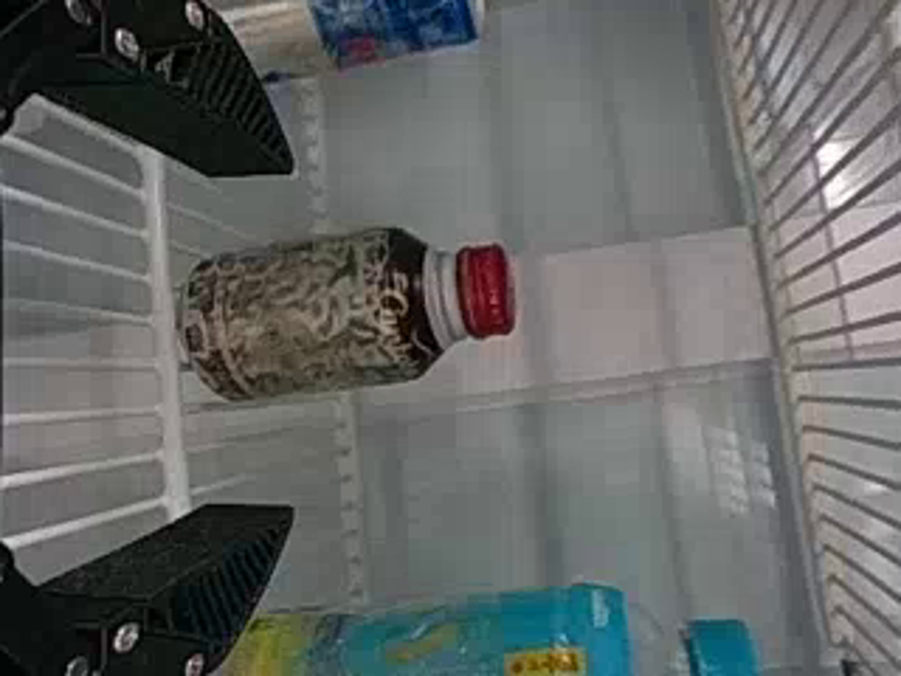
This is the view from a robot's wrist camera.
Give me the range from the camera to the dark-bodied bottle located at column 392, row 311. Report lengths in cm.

Approx. 22.9 cm

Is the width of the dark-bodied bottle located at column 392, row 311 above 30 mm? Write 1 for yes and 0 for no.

1

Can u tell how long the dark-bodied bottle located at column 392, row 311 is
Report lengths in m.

Approx. 0.129 m

